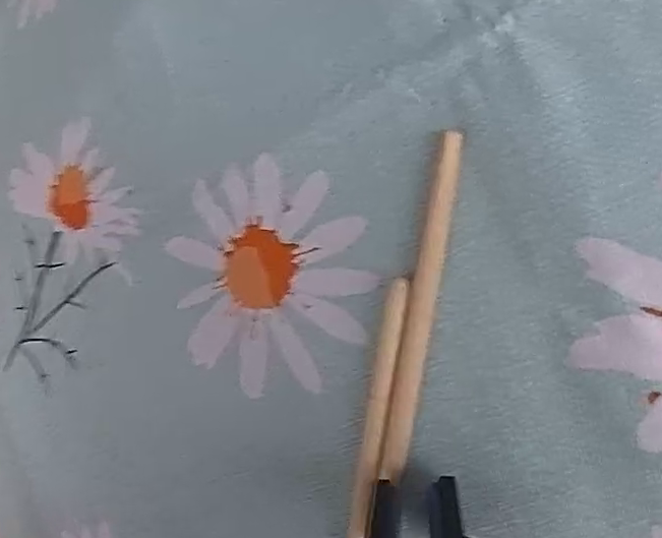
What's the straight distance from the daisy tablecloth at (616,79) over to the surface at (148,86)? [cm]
Around 11.6 cm.
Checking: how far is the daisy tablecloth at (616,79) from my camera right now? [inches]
Looks like 4.0 in.
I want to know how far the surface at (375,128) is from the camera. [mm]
It's roughly 126 mm from the lens.
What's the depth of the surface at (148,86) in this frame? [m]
About 0.159 m.
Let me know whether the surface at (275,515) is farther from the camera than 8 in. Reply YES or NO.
NO
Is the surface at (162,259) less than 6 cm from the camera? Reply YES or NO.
NO
